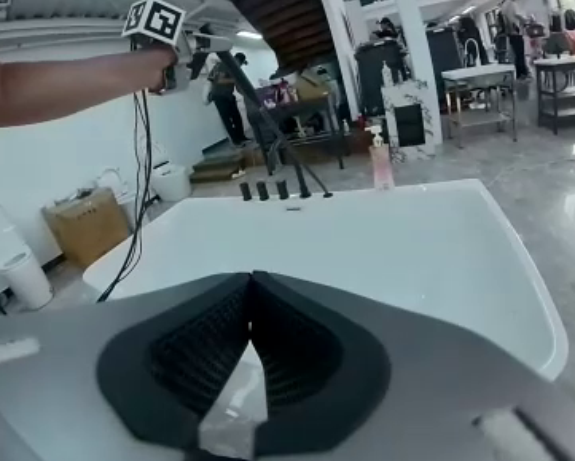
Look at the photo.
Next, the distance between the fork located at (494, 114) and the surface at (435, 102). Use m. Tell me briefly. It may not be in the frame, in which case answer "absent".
absent

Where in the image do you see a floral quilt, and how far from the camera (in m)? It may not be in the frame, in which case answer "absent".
absent

